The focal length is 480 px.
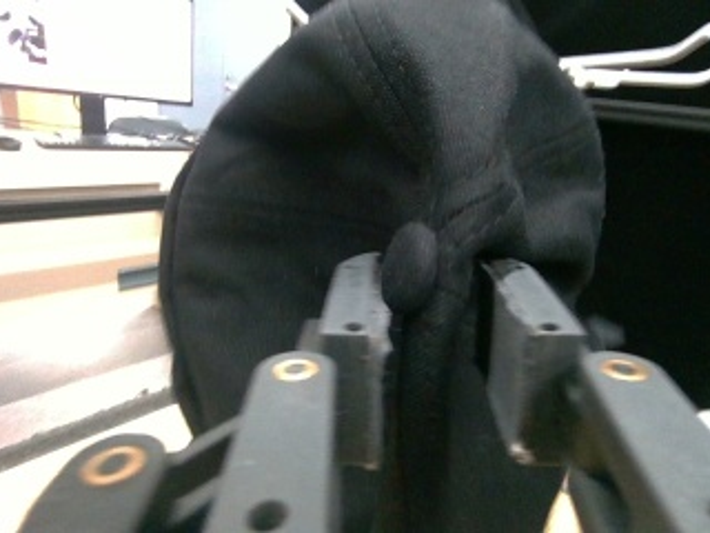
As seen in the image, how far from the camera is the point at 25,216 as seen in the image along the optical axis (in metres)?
0.631

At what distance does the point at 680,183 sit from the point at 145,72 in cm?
140.9

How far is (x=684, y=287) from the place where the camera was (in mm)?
675

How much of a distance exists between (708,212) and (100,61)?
1.497m

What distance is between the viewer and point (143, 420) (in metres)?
0.562

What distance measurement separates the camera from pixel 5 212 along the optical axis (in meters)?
0.617

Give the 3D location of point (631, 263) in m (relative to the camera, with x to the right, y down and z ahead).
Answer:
(0.412, -0.005, 0.692)

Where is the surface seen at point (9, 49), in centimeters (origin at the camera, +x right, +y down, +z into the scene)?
(-88.5, -55.7, 127.2)

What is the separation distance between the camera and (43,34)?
1293 mm

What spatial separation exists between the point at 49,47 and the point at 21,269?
93.6cm

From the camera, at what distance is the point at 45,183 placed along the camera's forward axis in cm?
63.8

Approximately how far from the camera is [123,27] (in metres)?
1.377

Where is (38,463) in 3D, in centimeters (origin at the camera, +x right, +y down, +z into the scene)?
(-30.9, 19.2, 48.3)

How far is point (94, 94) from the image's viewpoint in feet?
4.532

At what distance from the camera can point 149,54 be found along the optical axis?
1.432m
